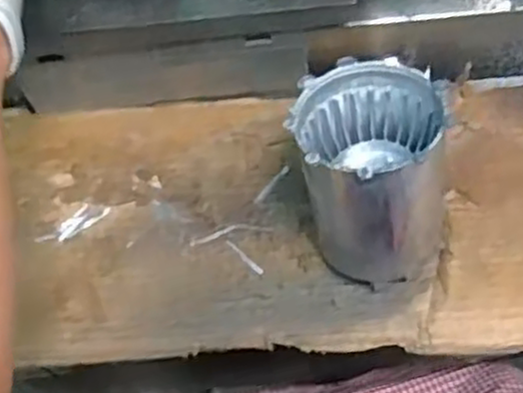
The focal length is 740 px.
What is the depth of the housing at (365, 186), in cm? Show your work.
Opposite edges: (371, 60), (371, 287)
True size ≈ 14.9 cm
Size in the image = 287 - 60 = 227 px
Distance = focal length · true size / size in the image = 740 · 14.9 / 227 = 48.6 cm
